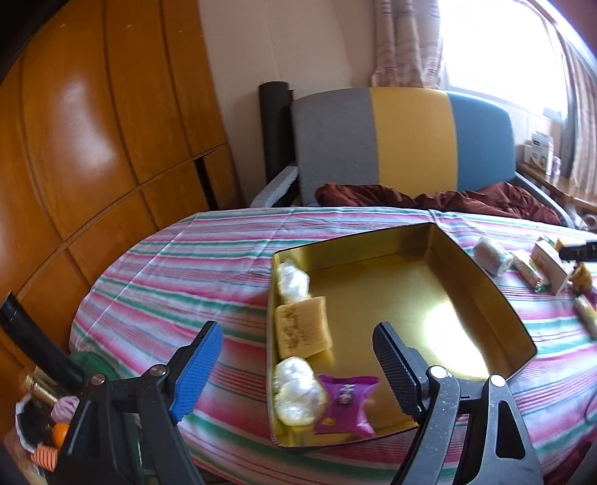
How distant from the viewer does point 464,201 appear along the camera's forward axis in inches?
17.61

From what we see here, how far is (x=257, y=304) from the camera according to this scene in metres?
0.343

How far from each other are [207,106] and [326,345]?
4.553ft

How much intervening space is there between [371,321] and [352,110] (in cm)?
95.3

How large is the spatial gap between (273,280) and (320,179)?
0.833m

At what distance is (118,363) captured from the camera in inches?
10.48

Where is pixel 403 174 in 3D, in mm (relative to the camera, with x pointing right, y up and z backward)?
(472, 385, -885)

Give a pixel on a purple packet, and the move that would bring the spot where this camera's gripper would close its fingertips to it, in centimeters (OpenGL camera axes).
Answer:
[348, 405], offset (4.4, -8.8, -3.3)

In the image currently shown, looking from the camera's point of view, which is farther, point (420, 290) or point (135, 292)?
point (135, 292)

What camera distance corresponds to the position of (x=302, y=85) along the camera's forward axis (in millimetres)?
999

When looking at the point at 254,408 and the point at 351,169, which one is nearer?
the point at 254,408

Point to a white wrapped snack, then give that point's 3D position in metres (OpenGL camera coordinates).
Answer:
[294,284], at (-0.004, -0.033, -0.310)

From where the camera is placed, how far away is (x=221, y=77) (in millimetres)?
1027

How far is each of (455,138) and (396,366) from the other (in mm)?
1098

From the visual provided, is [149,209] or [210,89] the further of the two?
[210,89]

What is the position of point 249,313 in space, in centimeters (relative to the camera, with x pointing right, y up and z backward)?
(-7.1, -7.9, -33.3)

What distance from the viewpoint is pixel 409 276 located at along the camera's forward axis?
0.323 metres

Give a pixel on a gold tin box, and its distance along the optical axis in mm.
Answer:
[428, 298], 281 mm

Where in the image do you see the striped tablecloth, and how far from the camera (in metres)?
(186, 268), 0.466 metres

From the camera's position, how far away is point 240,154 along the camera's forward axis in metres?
1.342

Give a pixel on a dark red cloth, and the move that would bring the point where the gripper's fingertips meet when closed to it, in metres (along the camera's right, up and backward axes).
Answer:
(466, 198), offset (0.431, 0.194, -0.320)

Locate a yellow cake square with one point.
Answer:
[302, 330]

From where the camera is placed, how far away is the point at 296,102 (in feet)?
3.018
